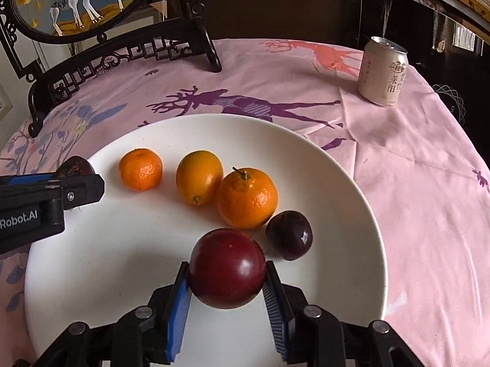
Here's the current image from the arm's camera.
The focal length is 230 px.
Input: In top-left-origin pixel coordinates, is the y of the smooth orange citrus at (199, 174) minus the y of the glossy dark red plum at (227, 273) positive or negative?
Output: negative
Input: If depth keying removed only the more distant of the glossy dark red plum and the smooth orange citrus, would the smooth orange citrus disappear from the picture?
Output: yes
